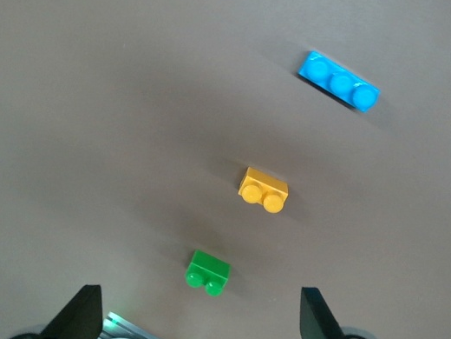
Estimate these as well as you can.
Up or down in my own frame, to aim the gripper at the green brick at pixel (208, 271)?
The gripper should go down.
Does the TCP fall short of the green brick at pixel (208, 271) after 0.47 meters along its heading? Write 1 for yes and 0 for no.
0
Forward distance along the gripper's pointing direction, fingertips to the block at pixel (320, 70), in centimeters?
Around 23.7 centimeters to go.
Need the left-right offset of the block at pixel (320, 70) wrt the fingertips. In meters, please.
0.121 meters to the right.
